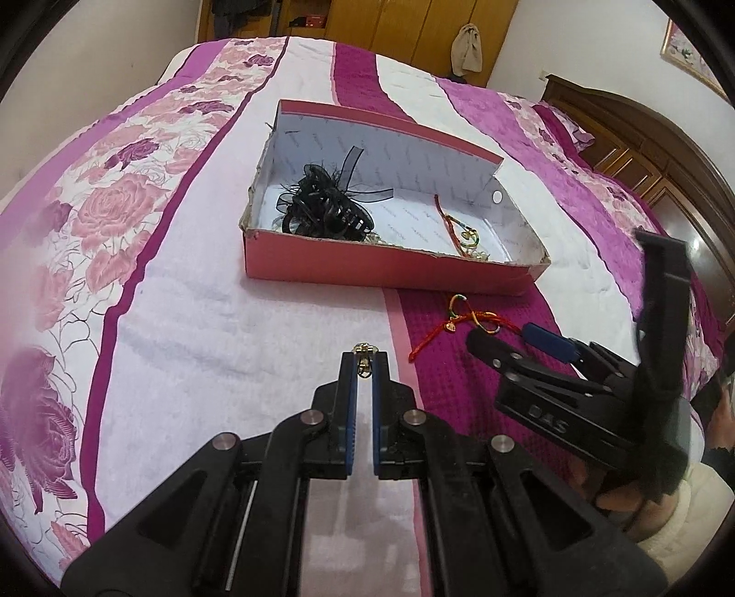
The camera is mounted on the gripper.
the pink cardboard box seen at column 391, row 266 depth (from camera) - 19.3cm
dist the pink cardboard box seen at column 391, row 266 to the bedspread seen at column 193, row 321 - 13.8cm
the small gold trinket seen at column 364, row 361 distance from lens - 11.9cm
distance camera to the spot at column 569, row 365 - 21.1cm
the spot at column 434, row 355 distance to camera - 18.9cm
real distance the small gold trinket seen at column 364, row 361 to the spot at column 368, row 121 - 24.3cm
